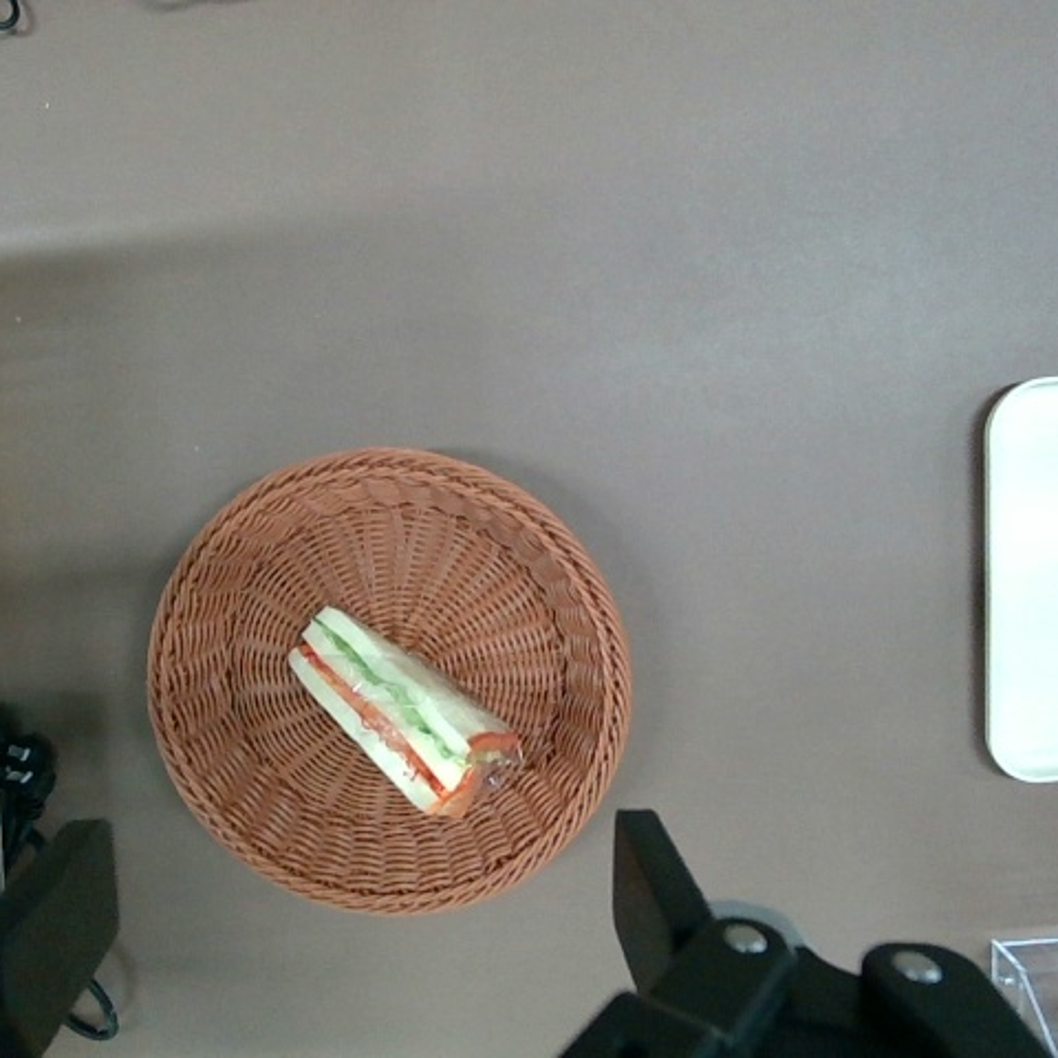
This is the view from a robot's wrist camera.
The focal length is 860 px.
Which way does the round reddish-brown wicker basket at (243, 774) travel if it's shoved inward, toward the photo's middle, left or right? Right
If a marble started at the round reddish-brown wicker basket at (243, 774) and rolled straight toward the left edge of the photo, would it cross the photo's centre line? No
